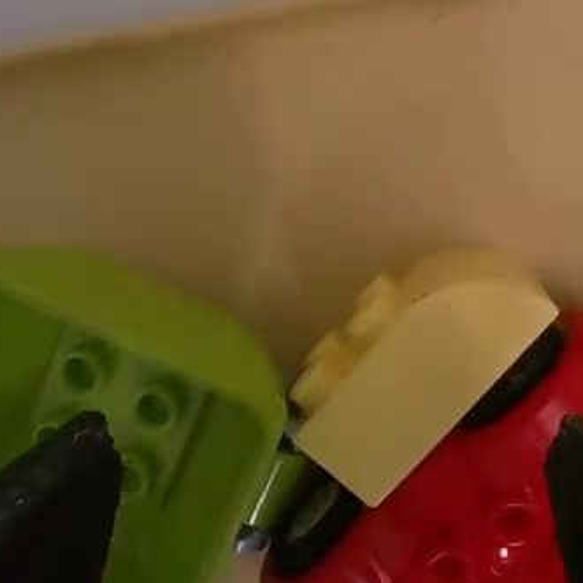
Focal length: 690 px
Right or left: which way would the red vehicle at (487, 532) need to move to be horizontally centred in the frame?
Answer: Left.
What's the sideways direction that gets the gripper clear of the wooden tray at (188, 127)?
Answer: Right.
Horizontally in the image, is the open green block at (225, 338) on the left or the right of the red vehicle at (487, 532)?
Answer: Left.
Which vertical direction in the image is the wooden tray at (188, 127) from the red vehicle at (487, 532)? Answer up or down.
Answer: Up.
